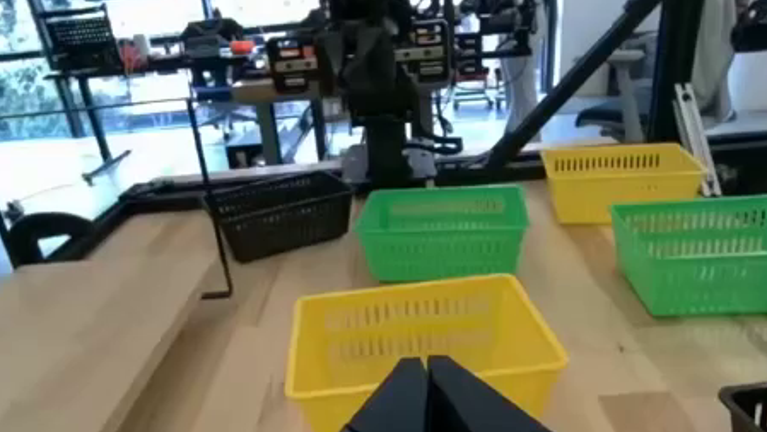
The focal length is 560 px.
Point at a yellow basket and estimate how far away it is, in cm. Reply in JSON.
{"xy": [470, 320], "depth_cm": 39.7}
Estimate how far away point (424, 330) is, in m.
0.398
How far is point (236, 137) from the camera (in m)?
3.438
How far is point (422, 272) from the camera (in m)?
0.502
